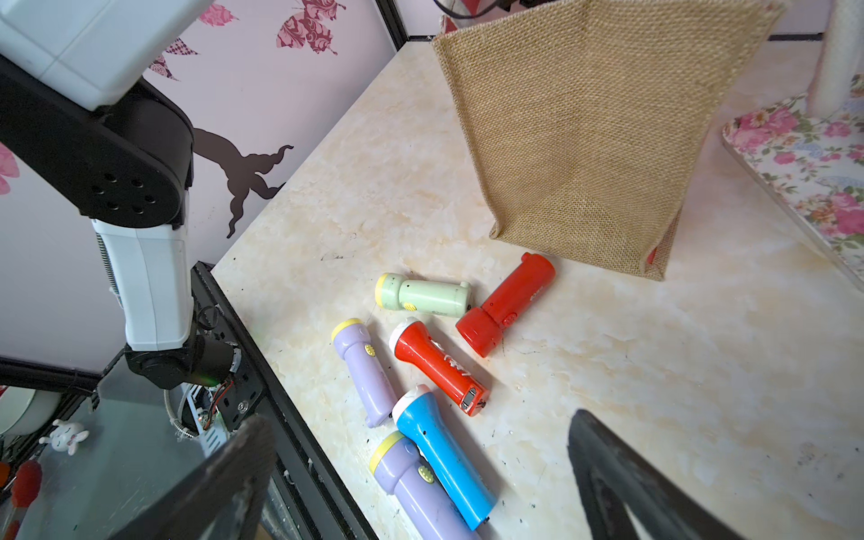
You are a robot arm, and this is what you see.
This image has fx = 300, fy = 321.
The pale green flashlight seen at (400, 293) sits 28.6 cm from the gripper's fingertips.
The lilac flashlight seen at (352, 342) sits 29.5 cm from the gripper's fingertips.
The red flashlight seen at (481, 325) sits 23.2 cm from the gripper's fingertips.
